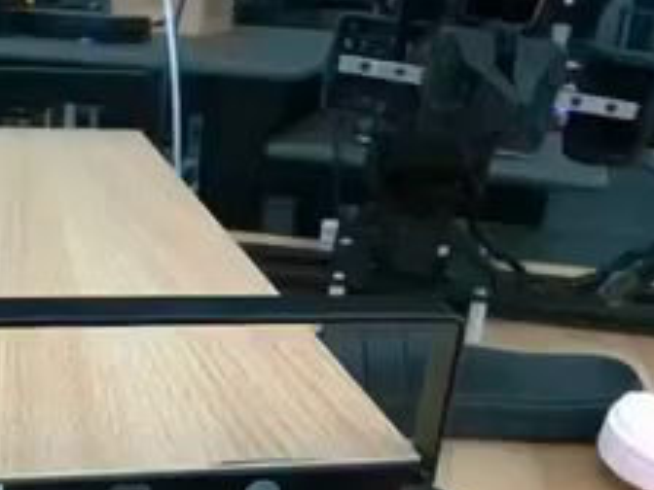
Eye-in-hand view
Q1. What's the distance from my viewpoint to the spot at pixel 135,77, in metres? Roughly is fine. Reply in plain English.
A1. The estimated depth of the spot at pixel 135,77 from the camera is 1.08 m.

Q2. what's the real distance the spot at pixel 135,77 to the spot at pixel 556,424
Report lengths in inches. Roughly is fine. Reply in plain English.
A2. As the crow flies, the spot at pixel 135,77 to the spot at pixel 556,424 is 28 in.

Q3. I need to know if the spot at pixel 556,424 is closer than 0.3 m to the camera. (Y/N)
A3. N

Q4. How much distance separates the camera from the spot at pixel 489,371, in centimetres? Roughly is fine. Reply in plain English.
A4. The spot at pixel 489,371 sits 57 cm from the camera.

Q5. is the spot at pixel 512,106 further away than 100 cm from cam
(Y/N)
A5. N

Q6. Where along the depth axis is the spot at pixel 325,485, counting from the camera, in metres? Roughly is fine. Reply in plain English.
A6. The spot at pixel 325,485 appears at a camera distance of 0.19 m.

